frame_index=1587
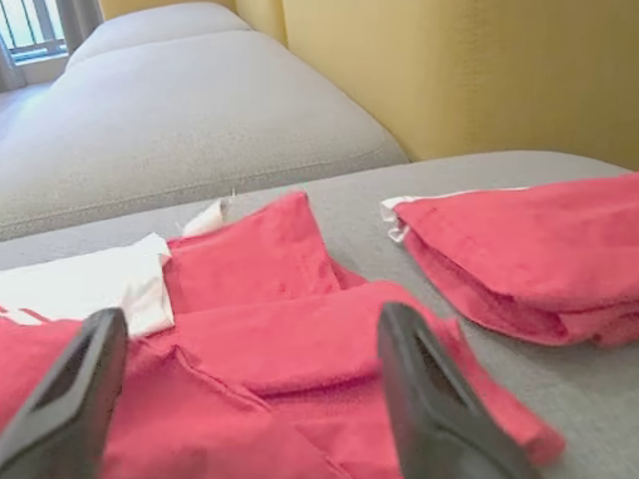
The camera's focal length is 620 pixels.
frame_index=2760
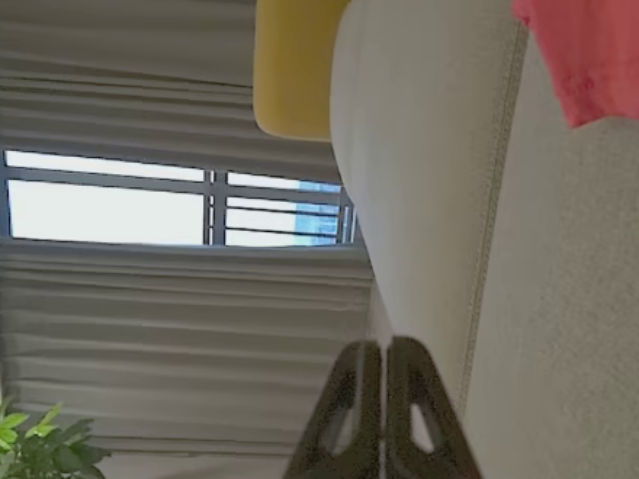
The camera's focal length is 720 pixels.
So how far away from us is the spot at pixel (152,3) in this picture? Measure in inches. 143.6 inches
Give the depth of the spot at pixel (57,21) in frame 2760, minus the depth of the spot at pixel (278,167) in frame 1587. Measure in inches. 118.2 inches
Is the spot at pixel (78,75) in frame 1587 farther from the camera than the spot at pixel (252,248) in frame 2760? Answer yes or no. No
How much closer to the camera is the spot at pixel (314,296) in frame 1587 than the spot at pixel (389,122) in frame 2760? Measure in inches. 26.4 inches
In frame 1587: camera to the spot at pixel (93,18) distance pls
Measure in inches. 137.0 inches
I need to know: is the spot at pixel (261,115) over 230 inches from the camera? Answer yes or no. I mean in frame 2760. No
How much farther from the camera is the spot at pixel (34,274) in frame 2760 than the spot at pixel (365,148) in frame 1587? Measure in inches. 130.8 inches
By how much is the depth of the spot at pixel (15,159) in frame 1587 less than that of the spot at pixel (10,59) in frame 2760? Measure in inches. 117.5 inches
